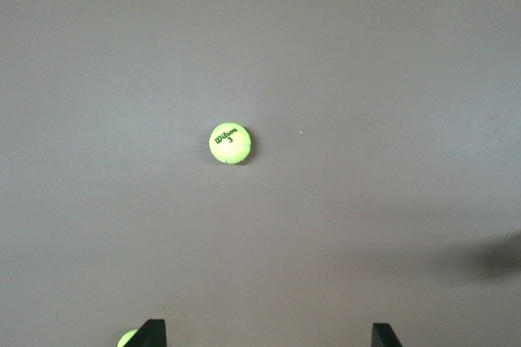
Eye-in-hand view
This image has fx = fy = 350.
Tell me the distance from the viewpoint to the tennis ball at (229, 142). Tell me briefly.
The camera sees the tennis ball at (229, 142) at a depth of 56.5 centimetres.
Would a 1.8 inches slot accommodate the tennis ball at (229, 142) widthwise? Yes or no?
no
